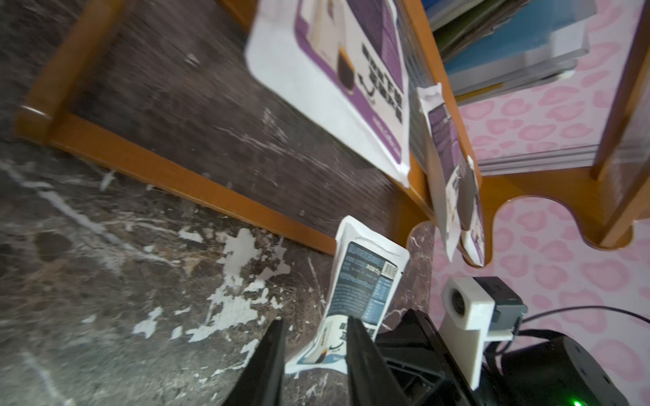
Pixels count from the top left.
[request] Estimate depth: the spot at (144, 14). I need it in centimeters.
[reply] 17.9 cm
[request] Of the spot at (554, 184) and the spot at (289, 65), which one is farther from the camera?
[reply] the spot at (554, 184)
[request] Please tell me whether the spot at (184, 18) or the spot at (261, 79) is farther from the camera.
[reply] the spot at (184, 18)
[request] Check which of the spot at (374, 308) and the spot at (243, 294) is farther from the camera.
[reply] the spot at (243, 294)
[request] Report the point-to-point distance between the spot at (184, 18) and the spot at (289, 65). I need it in centimeters.
[reply] 21.3 cm
